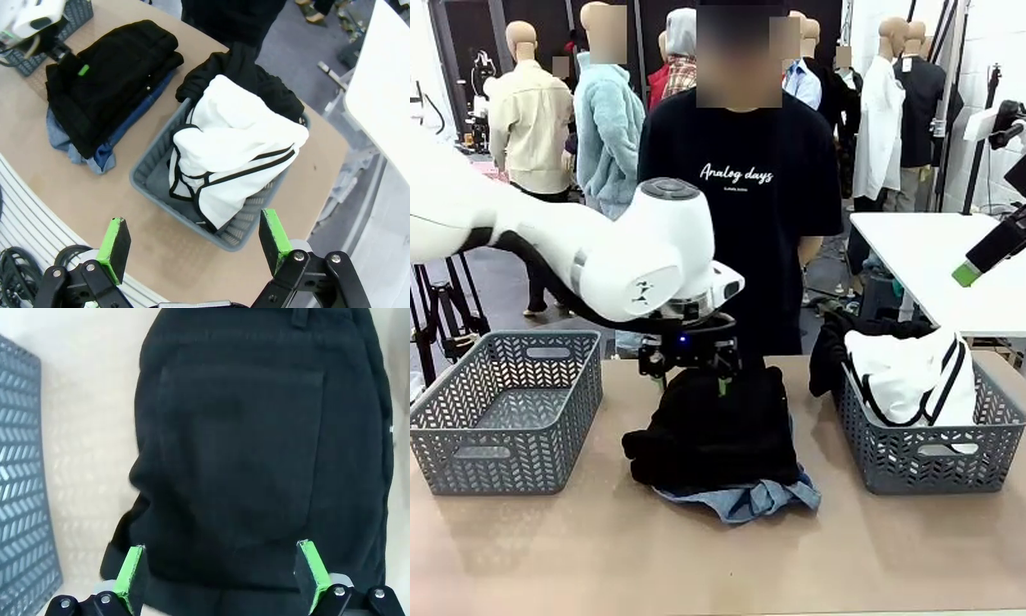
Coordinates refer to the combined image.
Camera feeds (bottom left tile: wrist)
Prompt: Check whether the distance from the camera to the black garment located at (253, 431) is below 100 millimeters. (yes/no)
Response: No.

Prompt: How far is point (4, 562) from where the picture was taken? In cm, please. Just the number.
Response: 18.1

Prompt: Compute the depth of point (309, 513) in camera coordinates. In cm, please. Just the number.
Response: 18.6

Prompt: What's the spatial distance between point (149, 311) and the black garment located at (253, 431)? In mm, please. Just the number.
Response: 174

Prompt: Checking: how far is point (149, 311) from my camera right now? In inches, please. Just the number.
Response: 10.0

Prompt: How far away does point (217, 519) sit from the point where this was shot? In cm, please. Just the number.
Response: 20.3

